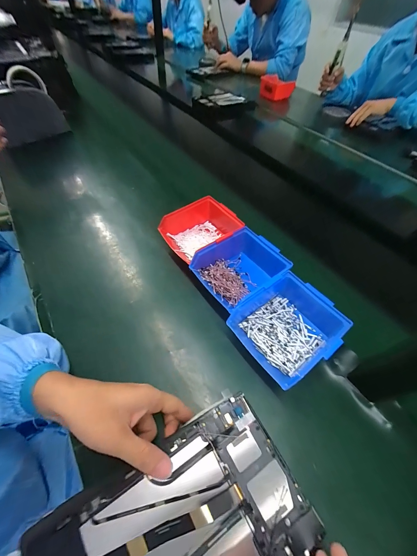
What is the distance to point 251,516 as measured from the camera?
224 mm

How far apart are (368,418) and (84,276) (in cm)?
52.3

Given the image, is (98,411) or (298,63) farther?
(298,63)

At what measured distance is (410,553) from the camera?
24.3cm

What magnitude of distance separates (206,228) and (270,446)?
1.338ft

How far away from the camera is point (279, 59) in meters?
1.126

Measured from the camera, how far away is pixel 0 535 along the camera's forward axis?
8.73 inches

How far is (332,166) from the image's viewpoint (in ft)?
3.521

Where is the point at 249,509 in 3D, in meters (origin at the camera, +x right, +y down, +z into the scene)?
(0.040, 0.230, 0.226)

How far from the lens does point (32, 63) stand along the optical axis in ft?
2.460

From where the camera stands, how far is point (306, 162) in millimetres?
1090

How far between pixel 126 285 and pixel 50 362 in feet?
0.657

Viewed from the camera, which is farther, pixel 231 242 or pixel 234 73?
pixel 234 73

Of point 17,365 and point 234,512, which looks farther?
point 17,365

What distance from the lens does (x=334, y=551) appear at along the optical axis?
20.6 cm

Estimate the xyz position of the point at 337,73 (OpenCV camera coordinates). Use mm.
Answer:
(486, -767, 851)

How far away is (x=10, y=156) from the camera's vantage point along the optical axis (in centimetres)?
79.4

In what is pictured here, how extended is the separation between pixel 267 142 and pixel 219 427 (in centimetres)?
149.3

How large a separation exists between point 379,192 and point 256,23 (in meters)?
1.074

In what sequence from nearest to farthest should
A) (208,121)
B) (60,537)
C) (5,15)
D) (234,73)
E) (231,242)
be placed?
(60,537) → (231,242) → (5,15) → (208,121) → (234,73)

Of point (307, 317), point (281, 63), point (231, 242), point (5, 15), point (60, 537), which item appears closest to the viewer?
point (60, 537)

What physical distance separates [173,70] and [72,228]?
1721 millimetres

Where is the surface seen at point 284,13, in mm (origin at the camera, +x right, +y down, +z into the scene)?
(354, -1227, 1051)
